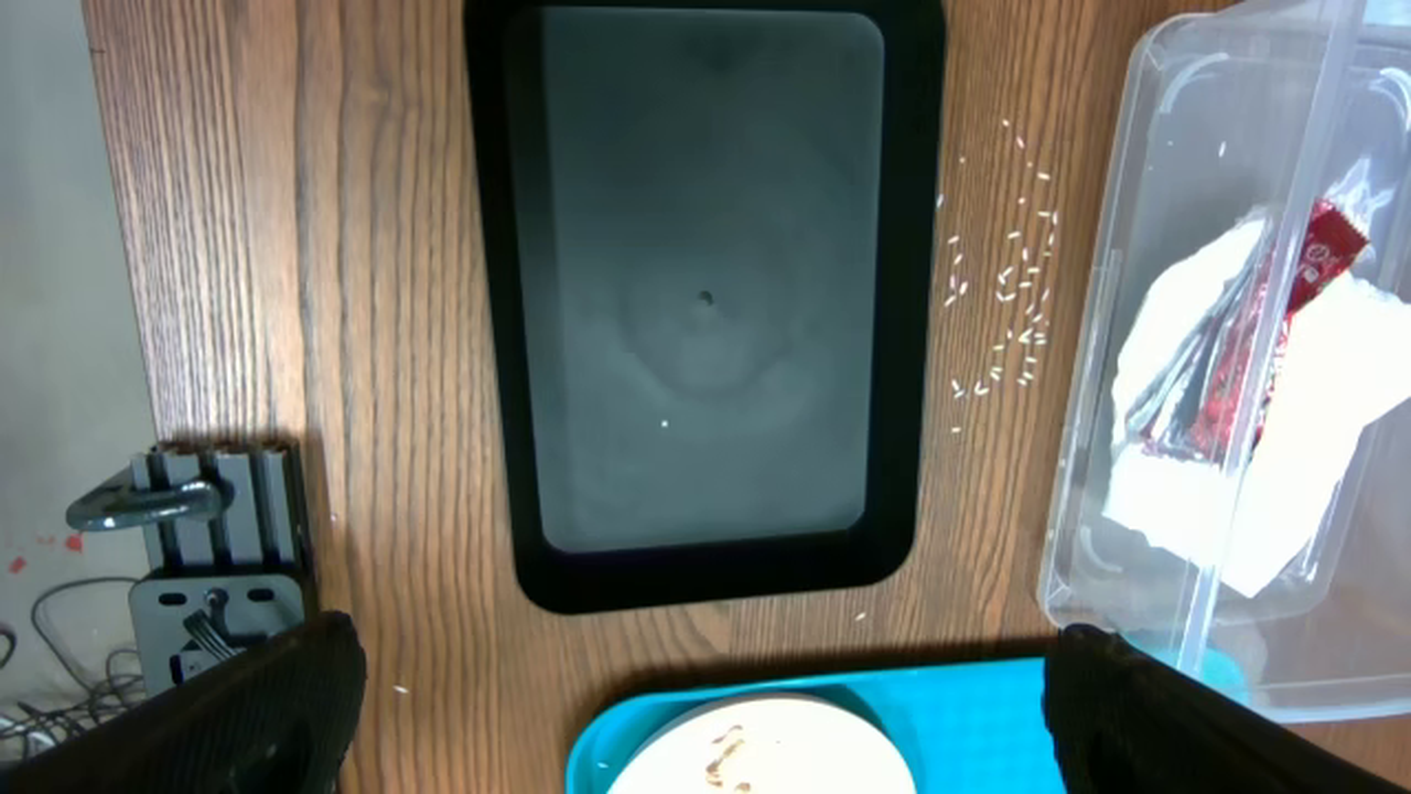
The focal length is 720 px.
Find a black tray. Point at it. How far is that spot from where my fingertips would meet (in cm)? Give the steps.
Where the fingertips would meet: pixel (701, 653), depth ~ 9.5 cm
Black tray: pixel (708, 133), depth ~ 31.6 cm
Ahead = object depth - fingertip depth = 31.6 - 9.5 = 22.1 cm
Right of the fingertips ~ 0.1 cm
Down from the fingertips ~ -15.1 cm
Distance = sqrt(ahead**2 + right**2 + down**2) = sqrt(22.1**2 + 0.1**2 + (-15.1)**2) = 26.8 cm
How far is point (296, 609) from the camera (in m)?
0.317
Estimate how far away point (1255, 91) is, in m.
0.344
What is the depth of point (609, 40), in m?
0.300
